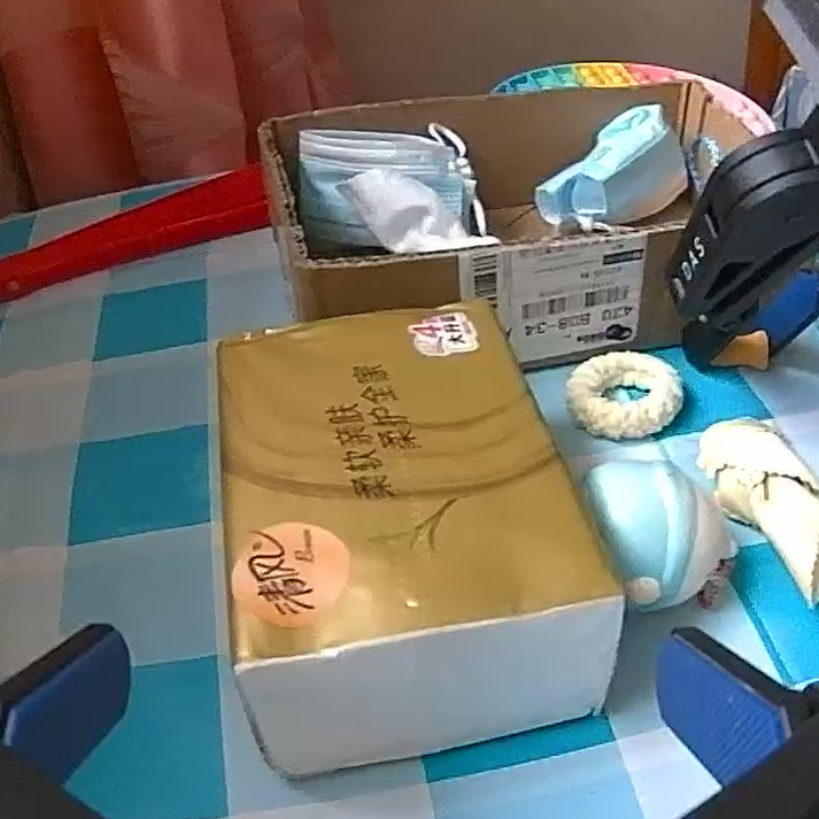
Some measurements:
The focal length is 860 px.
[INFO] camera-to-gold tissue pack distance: 20 centimetres
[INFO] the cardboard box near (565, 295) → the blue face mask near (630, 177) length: 10 centimetres
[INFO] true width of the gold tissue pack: 9 centimetres
